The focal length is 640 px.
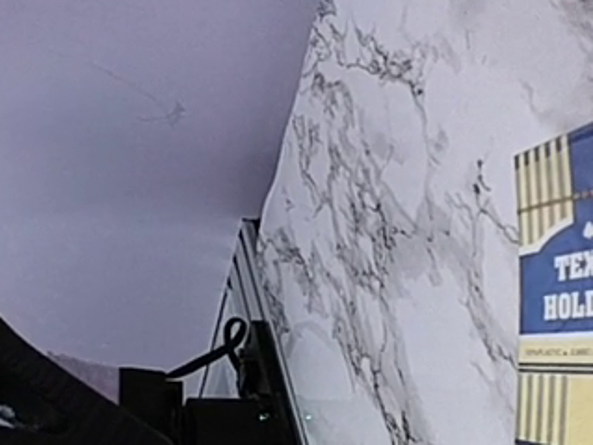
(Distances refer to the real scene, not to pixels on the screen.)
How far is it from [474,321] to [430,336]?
1.35 inches

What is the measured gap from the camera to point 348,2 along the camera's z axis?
393mm

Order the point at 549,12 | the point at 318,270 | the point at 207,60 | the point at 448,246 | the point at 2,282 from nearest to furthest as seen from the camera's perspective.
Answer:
1. the point at 549,12
2. the point at 448,246
3. the point at 318,270
4. the point at 207,60
5. the point at 2,282

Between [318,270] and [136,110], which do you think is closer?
[318,270]

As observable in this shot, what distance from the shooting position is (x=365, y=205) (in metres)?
0.353

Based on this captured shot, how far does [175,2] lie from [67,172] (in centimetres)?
18.3

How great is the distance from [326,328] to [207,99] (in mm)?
236

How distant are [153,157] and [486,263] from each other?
376 millimetres

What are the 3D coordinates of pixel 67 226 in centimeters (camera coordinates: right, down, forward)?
(-21.5, 0.2, 57.8)

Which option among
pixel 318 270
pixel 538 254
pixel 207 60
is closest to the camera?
pixel 538 254

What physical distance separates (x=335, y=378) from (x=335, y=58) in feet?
0.664

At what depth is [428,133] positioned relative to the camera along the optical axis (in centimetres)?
29.1

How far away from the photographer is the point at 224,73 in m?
0.516

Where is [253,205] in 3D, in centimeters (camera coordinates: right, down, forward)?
(-4.0, -1.6, 60.2)

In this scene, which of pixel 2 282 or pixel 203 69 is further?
pixel 2 282

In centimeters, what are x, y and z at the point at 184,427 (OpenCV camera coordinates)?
(-7.4, 13.9, 41.6)

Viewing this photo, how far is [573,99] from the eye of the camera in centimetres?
19.9

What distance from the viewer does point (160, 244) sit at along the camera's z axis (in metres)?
0.612

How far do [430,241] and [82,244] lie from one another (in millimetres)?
410

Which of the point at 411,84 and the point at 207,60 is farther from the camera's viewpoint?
the point at 207,60

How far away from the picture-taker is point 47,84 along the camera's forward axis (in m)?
0.490

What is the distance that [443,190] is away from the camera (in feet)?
0.906

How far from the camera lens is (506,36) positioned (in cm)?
23.7
